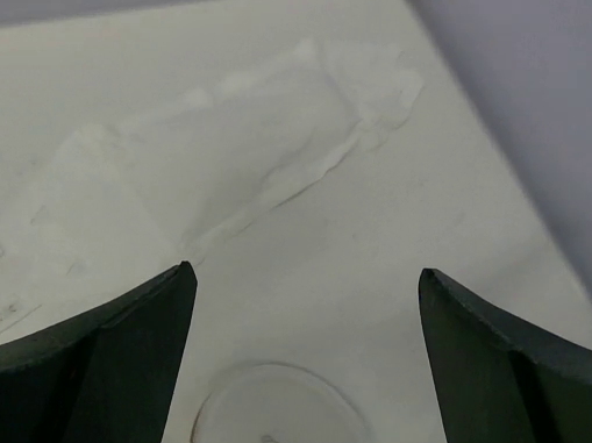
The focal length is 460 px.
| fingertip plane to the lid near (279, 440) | 2 centimetres |
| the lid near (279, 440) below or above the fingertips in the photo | below |
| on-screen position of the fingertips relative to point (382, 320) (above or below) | above |
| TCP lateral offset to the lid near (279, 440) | 3 centimetres to the left |
